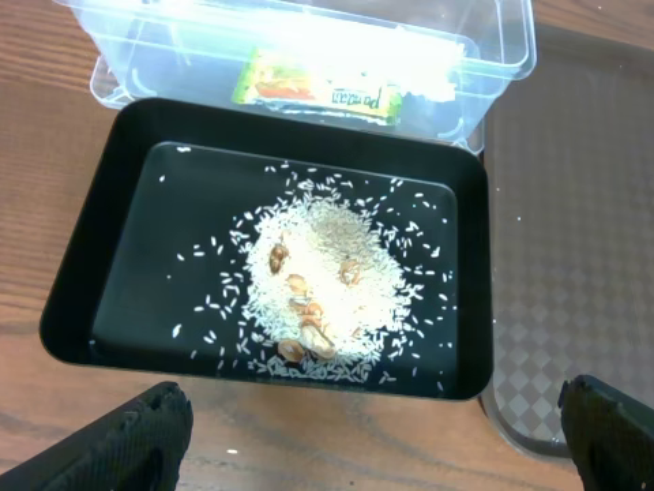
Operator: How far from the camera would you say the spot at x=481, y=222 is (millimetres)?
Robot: 323 millimetres.
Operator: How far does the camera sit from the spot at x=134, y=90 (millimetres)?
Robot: 360 millimetres.
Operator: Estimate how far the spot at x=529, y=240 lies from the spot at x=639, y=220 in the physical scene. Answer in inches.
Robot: 4.5 inches.
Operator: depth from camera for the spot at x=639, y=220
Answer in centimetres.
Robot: 36.8 centimetres.
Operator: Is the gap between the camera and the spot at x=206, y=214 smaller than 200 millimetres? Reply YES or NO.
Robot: NO.
